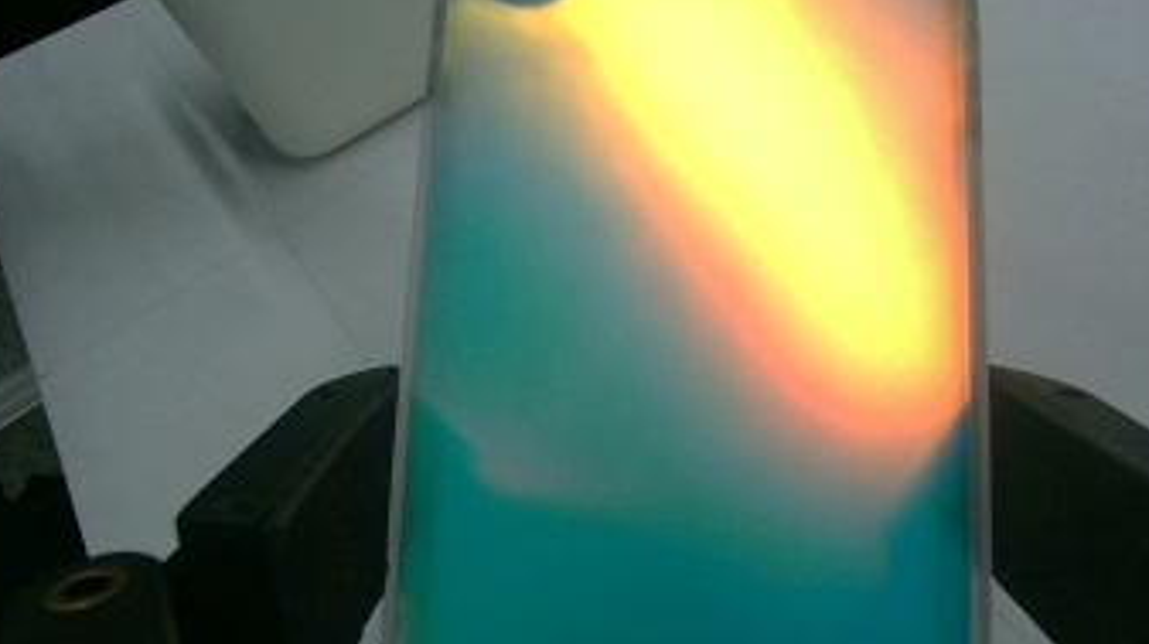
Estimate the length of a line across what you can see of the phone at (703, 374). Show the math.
Actual size ~ 6.6 cm
Endpoints: (407, 374), (980, 374)
Size in the image = 980 - 407 = 573 px
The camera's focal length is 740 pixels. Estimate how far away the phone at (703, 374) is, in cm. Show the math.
Distance = focal length * actual size / size in the image = 740 * 6.6 / 573 = 8.5 cm
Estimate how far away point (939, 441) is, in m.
0.083
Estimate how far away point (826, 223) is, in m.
0.086
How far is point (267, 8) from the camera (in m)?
0.262
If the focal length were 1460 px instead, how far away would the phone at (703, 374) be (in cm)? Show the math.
Distance = focal length * actual size / size in the image = 1460 * 6.6 / 573 = 16.8 cm
